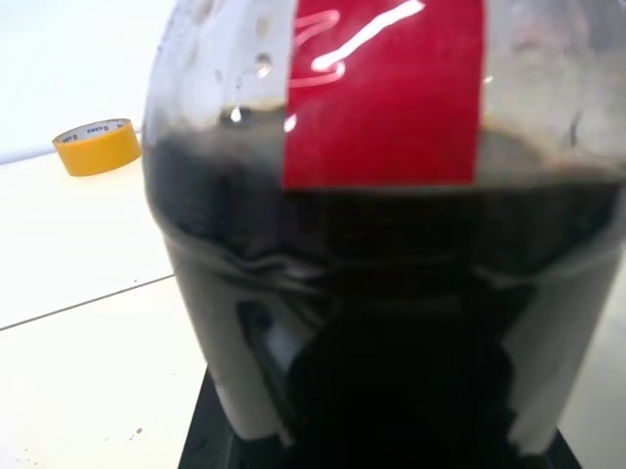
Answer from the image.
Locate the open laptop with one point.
Open laptop not visible.
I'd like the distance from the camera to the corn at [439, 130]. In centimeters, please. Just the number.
Not in the image.
